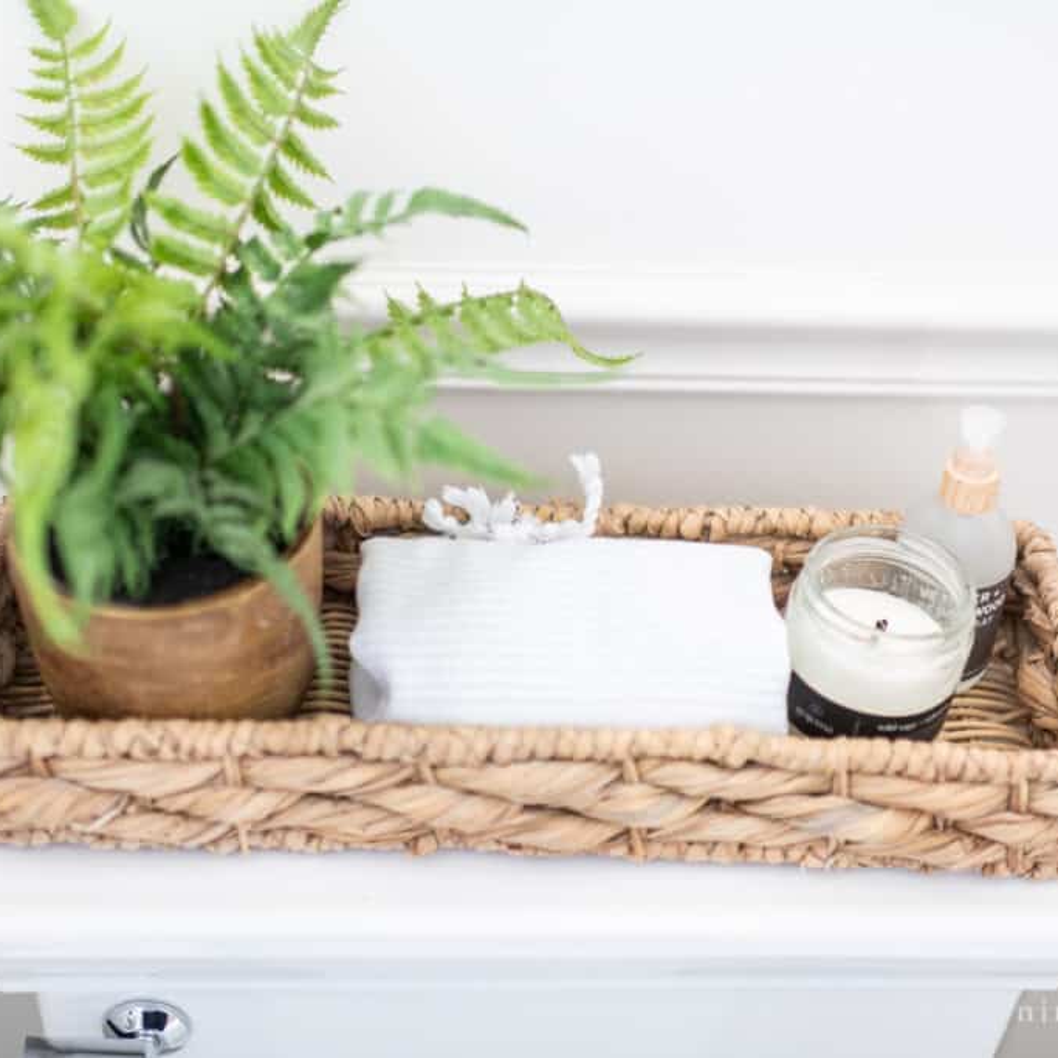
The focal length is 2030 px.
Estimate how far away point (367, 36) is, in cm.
80.3
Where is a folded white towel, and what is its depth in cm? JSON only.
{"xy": [567, 634], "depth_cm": 76.9}
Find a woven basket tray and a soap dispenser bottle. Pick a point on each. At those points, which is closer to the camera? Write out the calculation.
Woven basket tray: pixel (542, 784), depth ≈ 72.6 cm
Soap dispenser bottle: pixel (973, 529), depth ≈ 80.7 cm
Compare the depths: 72.6 < 80.7
Answer: woven basket tray
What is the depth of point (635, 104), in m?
0.821
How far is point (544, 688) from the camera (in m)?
0.752
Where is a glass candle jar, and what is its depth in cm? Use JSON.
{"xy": [877, 635], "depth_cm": 75.1}
